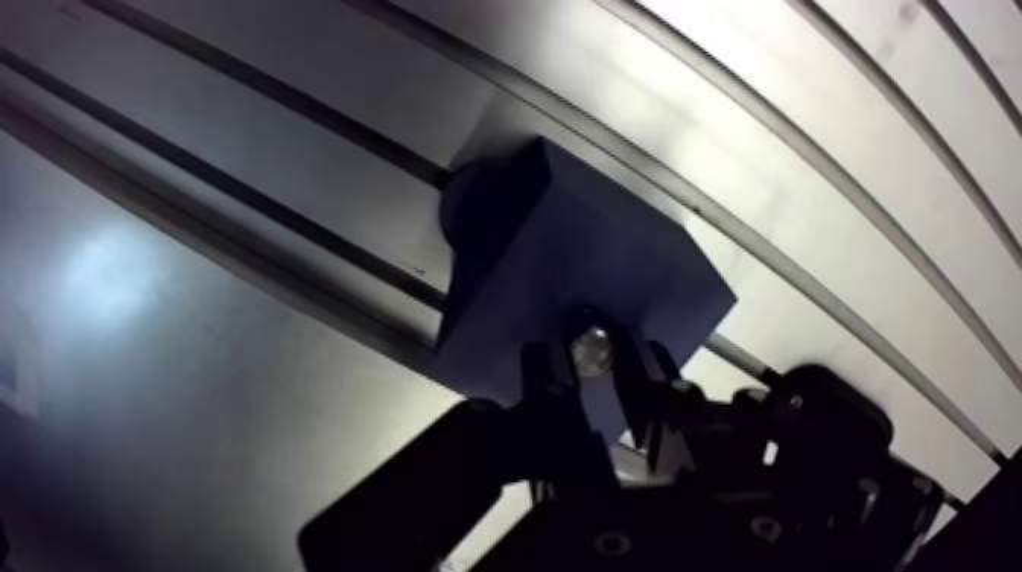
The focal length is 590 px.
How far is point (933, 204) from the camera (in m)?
0.23
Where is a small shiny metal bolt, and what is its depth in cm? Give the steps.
Pixel: (590, 346)
Endpoints: (585, 332), (599, 374)
Span in the image = √((599 − 585)² + (374 − 332)²) = 44 px
Real span ≈ 1.4 cm
Depth = focal length × real span ÷ span in the image = 590 × 1.4 ÷ 44 = 18.8 cm
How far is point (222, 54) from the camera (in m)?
0.22
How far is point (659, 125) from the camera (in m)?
0.22
